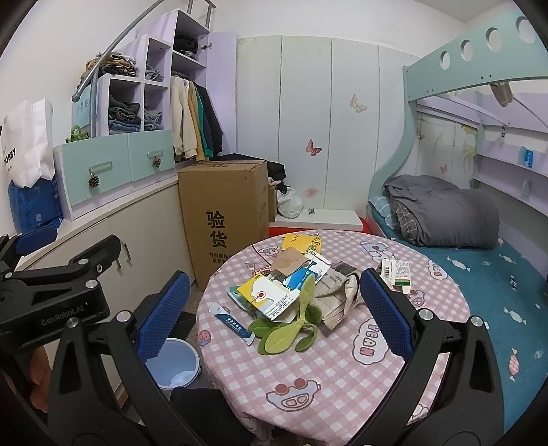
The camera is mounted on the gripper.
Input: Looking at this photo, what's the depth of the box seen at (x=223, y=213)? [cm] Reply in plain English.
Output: The camera sees the box seen at (x=223, y=213) at a depth of 106.8 centimeters.
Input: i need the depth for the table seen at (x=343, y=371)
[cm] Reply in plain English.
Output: The range from the camera to the table seen at (x=343, y=371) is 21.3 centimeters.
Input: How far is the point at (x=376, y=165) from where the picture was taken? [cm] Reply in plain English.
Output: The camera sees the point at (x=376, y=165) at a depth of 151.1 centimeters.
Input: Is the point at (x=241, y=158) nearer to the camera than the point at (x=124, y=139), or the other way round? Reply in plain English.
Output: Of the point at (x=124, y=139) and the point at (x=241, y=158), the camera is closer to the point at (x=124, y=139).
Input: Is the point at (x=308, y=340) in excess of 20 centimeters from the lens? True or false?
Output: True.
